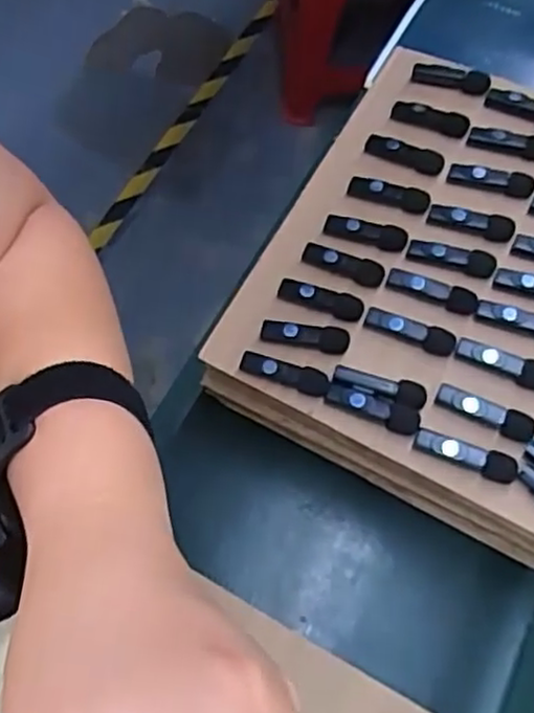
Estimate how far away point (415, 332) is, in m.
0.520
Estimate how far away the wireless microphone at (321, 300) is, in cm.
55.0
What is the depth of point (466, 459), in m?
0.473
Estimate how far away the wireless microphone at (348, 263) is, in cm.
56.4
